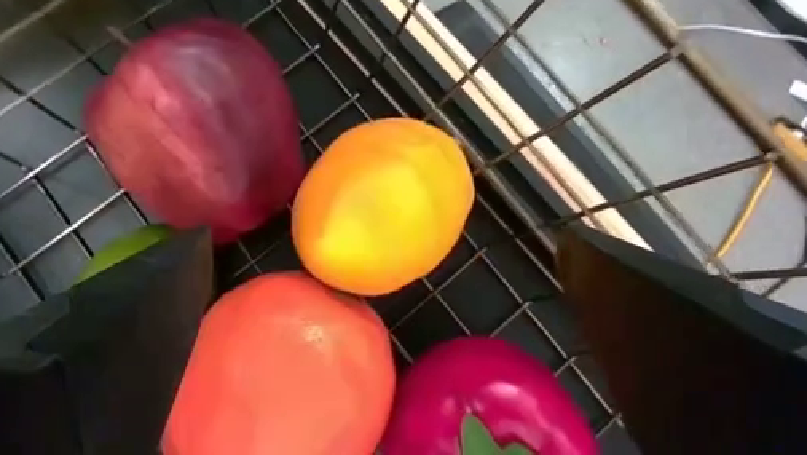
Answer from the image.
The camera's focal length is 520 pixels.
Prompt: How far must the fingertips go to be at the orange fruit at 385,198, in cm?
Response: 4.3 cm.

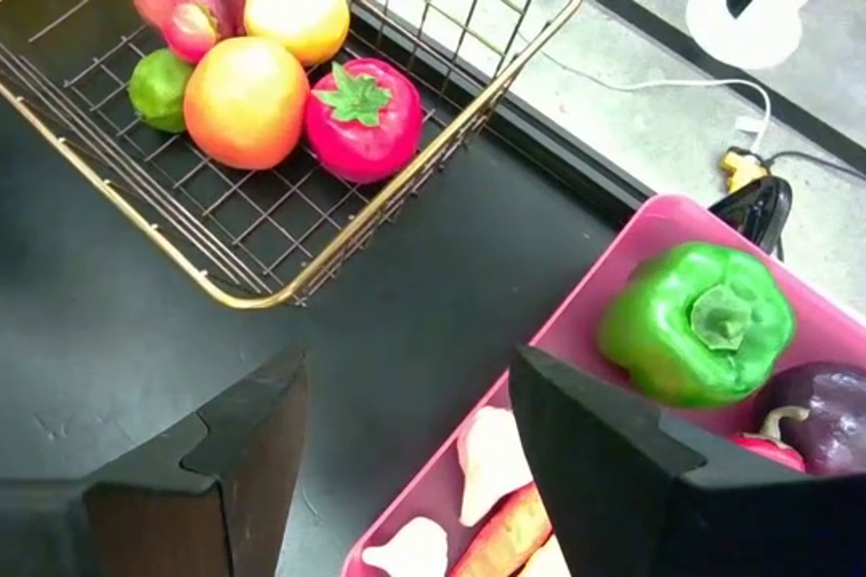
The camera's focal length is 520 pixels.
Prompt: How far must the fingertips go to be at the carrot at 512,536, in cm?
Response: 19.0 cm.

